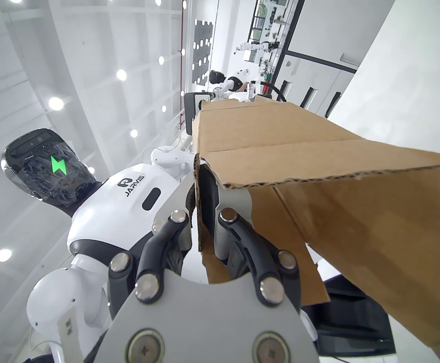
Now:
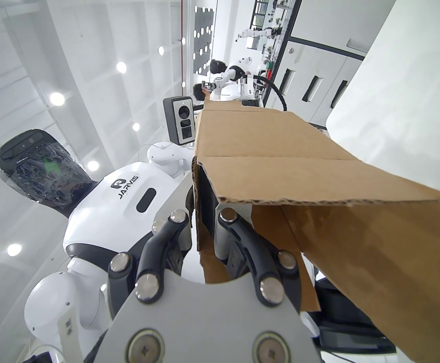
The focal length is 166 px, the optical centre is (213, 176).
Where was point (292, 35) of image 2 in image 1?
[289, 49]
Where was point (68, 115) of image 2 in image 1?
[66, 120]
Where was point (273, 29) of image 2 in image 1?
[269, 43]
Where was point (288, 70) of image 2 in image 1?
[285, 81]
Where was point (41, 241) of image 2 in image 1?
[32, 247]
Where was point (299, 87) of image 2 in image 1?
[295, 97]
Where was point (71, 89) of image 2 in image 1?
[70, 95]
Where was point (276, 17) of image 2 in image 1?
[273, 31]
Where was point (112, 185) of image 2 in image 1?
[118, 184]
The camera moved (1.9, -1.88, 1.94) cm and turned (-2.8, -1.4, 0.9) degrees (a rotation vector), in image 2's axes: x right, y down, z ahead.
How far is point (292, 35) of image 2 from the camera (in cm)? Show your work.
Same point in image 1: (289, 49)
Lens distortion: too large to triangulate
Estimated depth ≈ 68.3 cm
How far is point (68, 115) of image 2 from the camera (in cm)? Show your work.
Same point in image 1: (66, 120)
Lens distortion: too large to triangulate
Estimated depth ≈ 316.9 cm
